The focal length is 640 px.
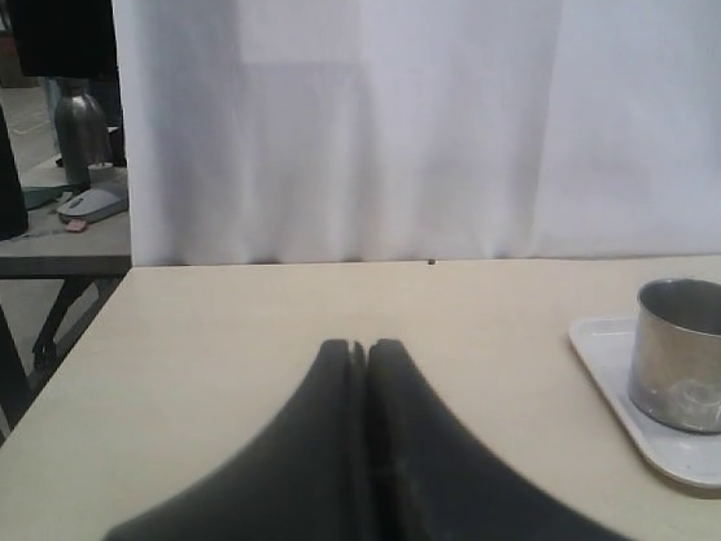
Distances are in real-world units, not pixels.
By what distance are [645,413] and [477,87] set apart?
33.4 centimetres

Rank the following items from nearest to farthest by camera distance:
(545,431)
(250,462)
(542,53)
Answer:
(250,462), (545,431), (542,53)

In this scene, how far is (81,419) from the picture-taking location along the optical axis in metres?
0.46

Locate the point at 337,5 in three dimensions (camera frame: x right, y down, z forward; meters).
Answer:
(-0.021, -0.243, 0.580)

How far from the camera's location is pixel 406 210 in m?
0.67

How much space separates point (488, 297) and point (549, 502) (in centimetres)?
56.1

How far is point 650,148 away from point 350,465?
0.67 metres

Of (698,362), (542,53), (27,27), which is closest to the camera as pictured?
(698,362)

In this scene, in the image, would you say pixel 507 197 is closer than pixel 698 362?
No

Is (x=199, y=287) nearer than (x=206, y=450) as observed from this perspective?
No

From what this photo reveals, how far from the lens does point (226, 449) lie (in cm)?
43.0

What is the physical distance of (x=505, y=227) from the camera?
0.68m

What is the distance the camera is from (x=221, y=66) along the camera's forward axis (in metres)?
0.60

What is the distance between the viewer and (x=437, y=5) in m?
0.58

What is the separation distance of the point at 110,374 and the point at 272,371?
127 millimetres

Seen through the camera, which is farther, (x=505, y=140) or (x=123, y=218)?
(x=123, y=218)

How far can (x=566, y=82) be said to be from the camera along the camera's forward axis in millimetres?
617

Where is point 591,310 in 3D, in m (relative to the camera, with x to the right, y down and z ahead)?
(0.214, 0.037, 0.591)

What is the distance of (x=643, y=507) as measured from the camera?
1.244 feet

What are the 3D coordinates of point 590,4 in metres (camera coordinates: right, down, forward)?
(0.214, -0.248, 0.587)

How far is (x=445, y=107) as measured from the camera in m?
0.62

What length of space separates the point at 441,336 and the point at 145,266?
338mm

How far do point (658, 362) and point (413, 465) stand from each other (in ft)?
1.30
